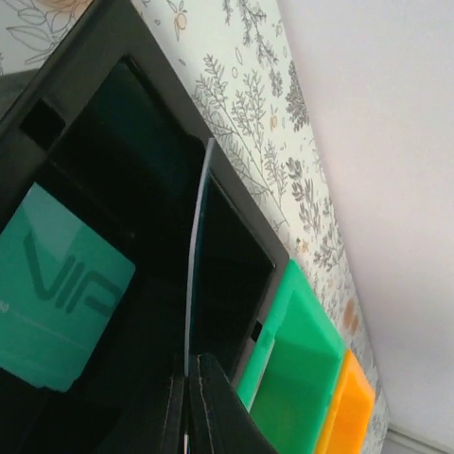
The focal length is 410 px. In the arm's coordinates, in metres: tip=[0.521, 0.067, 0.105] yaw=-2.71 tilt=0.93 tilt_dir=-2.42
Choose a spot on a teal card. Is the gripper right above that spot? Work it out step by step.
Teal card: pixel (40, 298)
Spot straight below the gripper: (16, 300)
Gap right in the picture ~ 0.009 m
Gap up in the picture ~ -0.002 m
Picture right, in the arm's axes = (cos(yaw), sin(yaw)) = (cos(-2.71), sin(-2.71)) = (-0.908, -0.418)
Picture up, in the arm's axes = (-sin(yaw), cos(yaw)) = (0.418, -0.908)
Move = gap right * picture right + gap up * picture up = 0.009 * (-0.908, -0.418) + (-0.002) * (0.418, -0.908) = (-0.009, -0.002) m
Goal = tip + move = (0.521, 0.067) + (-0.009, -0.002) = (0.512, 0.065) m
Distance to move = sqrt((-0.009)**2 + (-0.002)**2) = 0.009 m
Lined up (within 0.02 m)? 0.009 < 0.02, so yes
